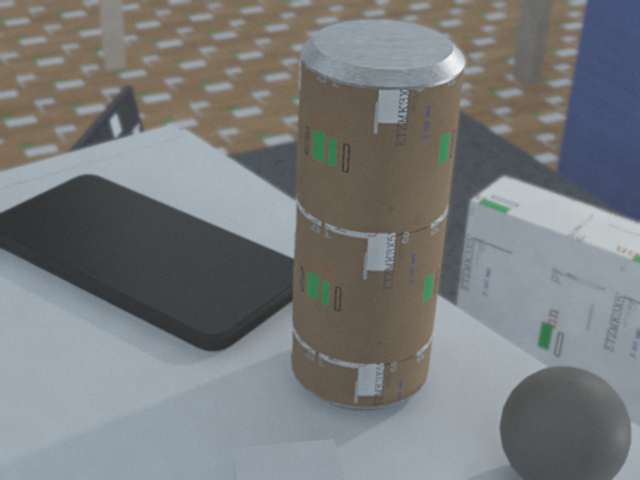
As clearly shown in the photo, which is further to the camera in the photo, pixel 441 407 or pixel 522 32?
pixel 522 32

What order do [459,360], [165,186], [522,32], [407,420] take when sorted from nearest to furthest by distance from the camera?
[407,420] → [459,360] → [165,186] → [522,32]

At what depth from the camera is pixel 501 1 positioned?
4.210 metres

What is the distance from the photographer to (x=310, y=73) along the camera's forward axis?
32.0cm

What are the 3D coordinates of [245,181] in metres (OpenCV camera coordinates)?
(-0.038, -0.030, 0.528)

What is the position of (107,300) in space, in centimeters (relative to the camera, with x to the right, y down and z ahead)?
(-8.9, 2.5, 42.8)

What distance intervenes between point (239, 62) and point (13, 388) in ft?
10.569

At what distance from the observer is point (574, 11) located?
413.6 centimetres

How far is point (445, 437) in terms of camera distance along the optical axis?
36.8 cm

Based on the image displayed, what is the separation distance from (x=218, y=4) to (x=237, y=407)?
3814mm

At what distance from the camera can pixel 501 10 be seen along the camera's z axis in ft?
13.491

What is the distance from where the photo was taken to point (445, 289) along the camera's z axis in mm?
1195

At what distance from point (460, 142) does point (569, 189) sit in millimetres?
193

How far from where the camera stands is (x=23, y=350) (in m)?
0.402

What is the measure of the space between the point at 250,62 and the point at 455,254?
2.392m

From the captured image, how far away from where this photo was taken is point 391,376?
14.47 inches

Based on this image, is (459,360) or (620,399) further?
(459,360)
